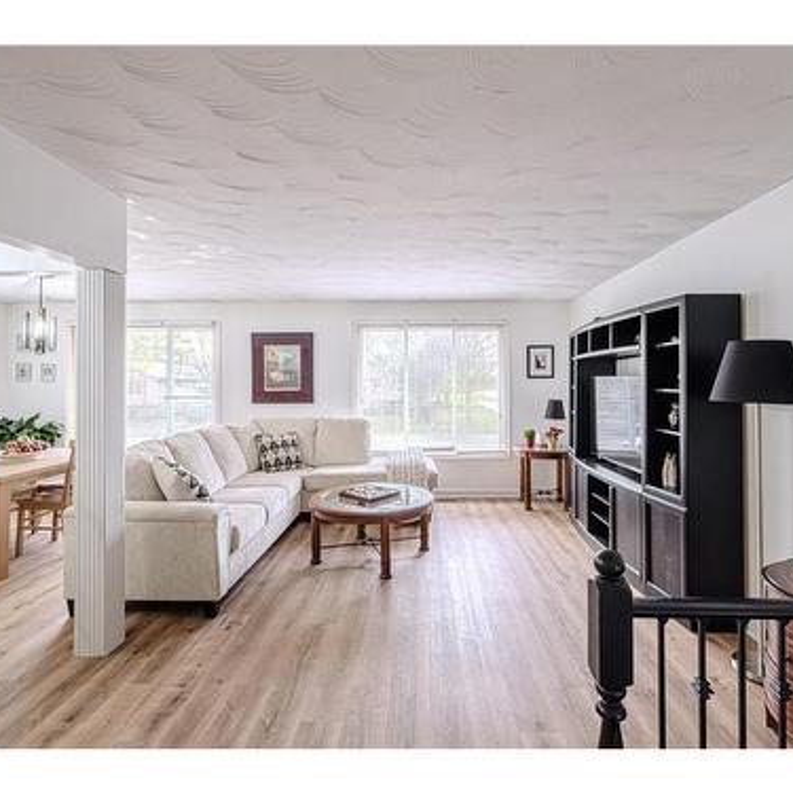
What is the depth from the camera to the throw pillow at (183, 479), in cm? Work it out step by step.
Opposite edges: (155, 456), (195, 500)
True size across the line of sight ≈ 38.4 cm
Size in the image = sqrt((195 - 155)^2 + (500 - 456)^2) = 59 px
Focal length ≈ 530 px
Depth = focal length * true size / size in the image = 530 * 38.4 / 59 = 344.9 cm
